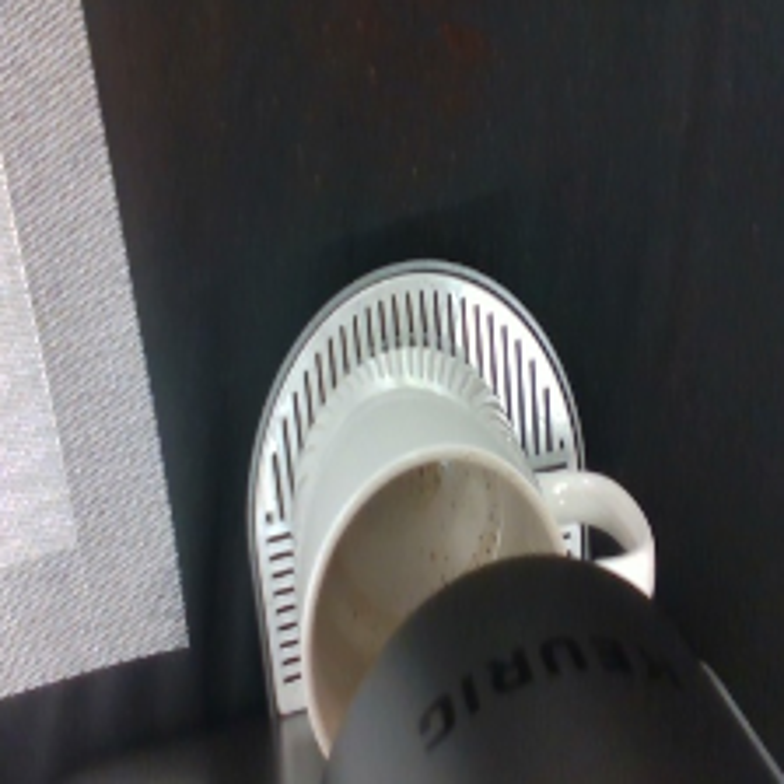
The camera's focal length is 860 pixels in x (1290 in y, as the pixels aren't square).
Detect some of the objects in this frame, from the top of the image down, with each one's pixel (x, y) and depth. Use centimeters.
white ceramic mug: [414, 477]; 36.8 cm
gray woven placemat: [89, 575]; 39.0 cm

